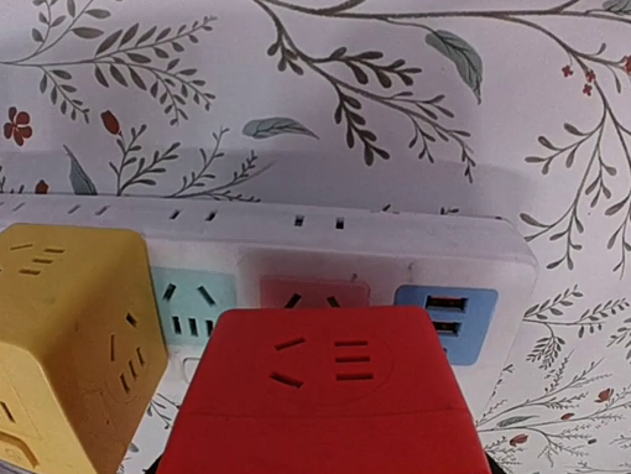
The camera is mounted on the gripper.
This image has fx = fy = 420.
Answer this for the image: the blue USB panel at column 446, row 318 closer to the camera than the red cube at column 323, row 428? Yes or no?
no
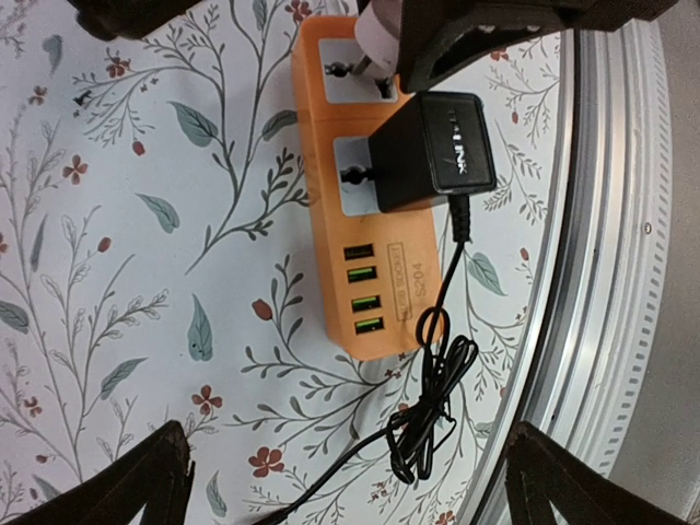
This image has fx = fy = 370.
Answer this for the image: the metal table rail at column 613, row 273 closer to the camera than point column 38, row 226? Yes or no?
no
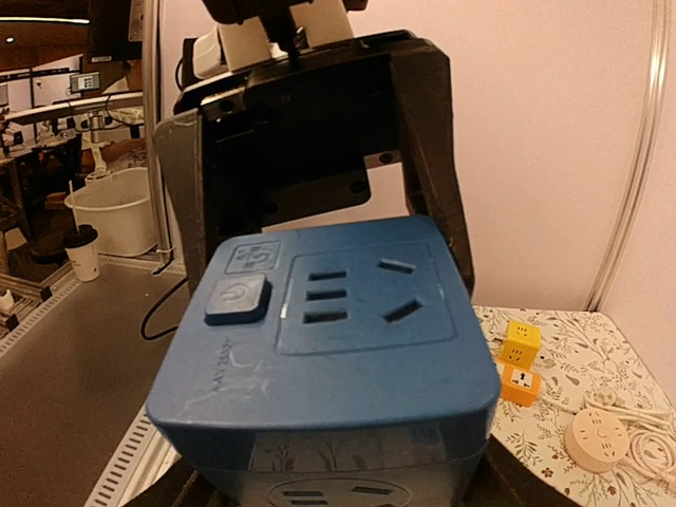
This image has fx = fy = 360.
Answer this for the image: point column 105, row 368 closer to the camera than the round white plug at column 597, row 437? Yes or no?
no
